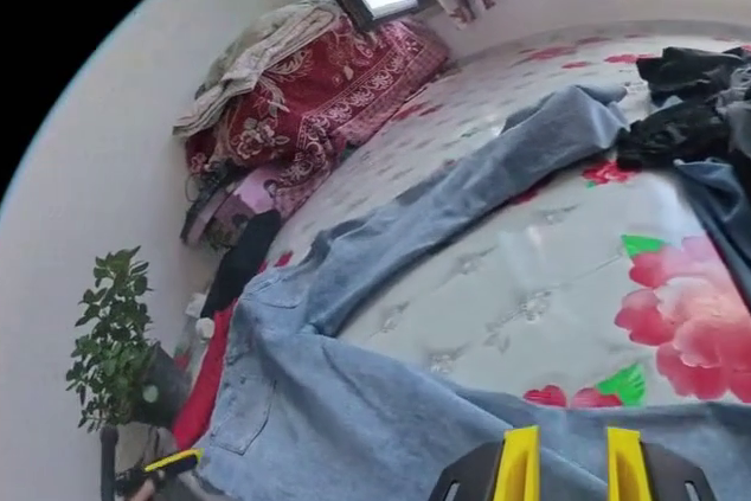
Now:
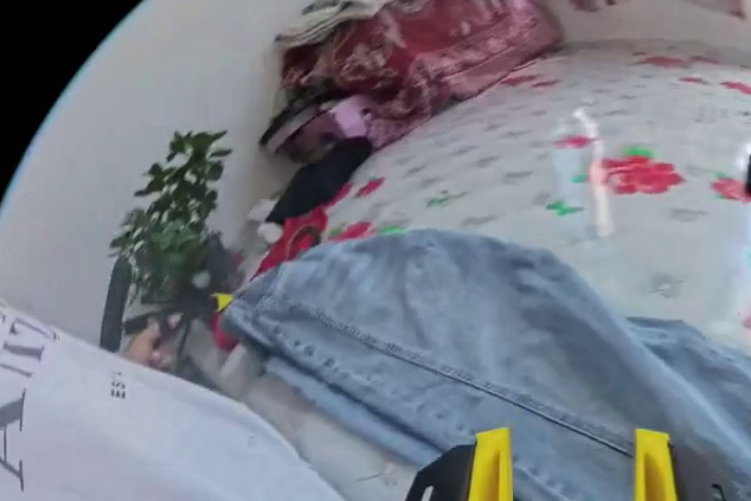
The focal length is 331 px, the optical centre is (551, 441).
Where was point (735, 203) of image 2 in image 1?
[609, 185]
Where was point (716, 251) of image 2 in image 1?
[586, 247]
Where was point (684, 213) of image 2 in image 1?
[553, 215]
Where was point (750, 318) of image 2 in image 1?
[625, 313]
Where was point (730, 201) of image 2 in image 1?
[604, 185]
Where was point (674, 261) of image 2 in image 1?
[542, 272]
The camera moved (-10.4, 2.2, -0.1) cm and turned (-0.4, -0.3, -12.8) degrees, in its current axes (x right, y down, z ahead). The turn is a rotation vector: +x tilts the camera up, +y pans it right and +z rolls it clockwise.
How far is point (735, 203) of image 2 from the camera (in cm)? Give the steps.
Same point in image 1: (609, 185)
Lens distortion: too large to triangulate
Depth by eye ≈ 34.1 cm
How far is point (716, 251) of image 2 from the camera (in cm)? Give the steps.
Same point in image 1: (586, 247)
Lens distortion: too large to triangulate
Depth by eye ≈ 31.6 cm
